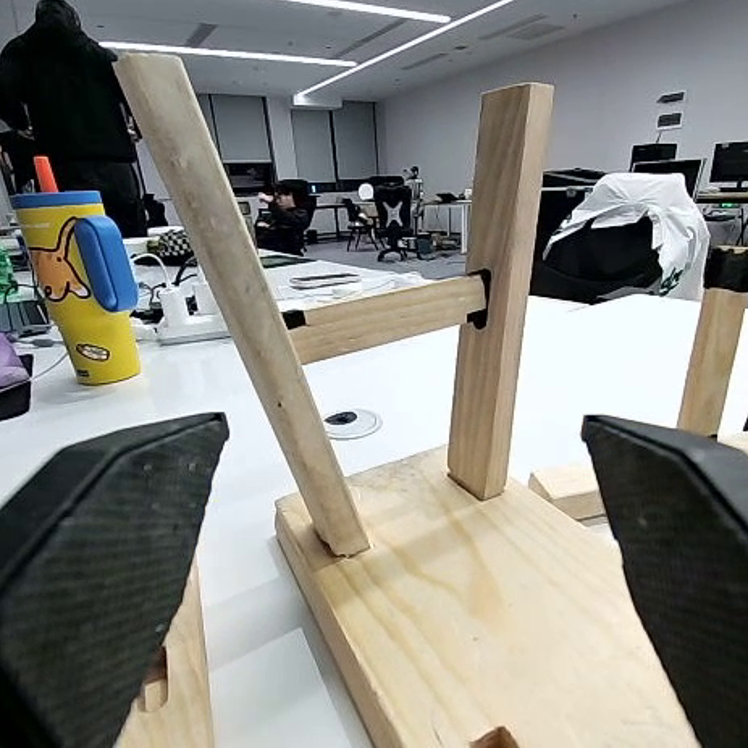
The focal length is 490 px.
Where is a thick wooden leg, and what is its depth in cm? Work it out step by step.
Pixel: (514, 113)
Edges: (469, 490), (519, 86)
Size in pixels = √((519 − 469)² + (490 − 86)²) = 407 px
Real size ≈ 20.2 cm
Distance = focal length × real size ÷ size in pixels = 490 × 20.2 ÷ 407 = 24.3 cm
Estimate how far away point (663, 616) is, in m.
0.071
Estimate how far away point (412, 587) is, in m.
0.216
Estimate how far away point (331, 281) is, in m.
1.164
